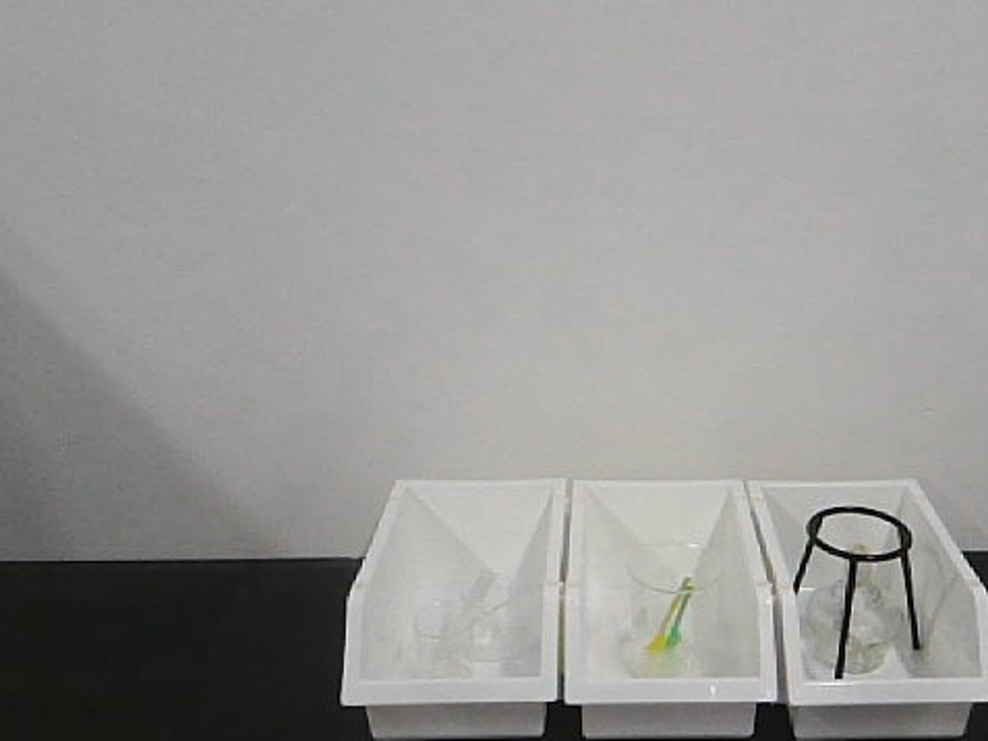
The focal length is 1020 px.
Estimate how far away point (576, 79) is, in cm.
83.7
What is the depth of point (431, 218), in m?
0.878
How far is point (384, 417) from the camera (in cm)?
95.2
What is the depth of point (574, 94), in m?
0.841
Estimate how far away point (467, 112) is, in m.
0.844
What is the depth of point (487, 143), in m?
0.854
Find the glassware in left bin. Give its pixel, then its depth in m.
(450, 636), 0.876 m
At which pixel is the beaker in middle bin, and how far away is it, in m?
(663, 595), 0.937 m
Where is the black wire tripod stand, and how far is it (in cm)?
(837, 510), 91.5 cm
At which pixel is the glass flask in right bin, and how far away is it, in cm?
(875, 640), 85.0 cm
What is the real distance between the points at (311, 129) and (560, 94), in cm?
21.1
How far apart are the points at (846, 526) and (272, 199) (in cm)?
57.9
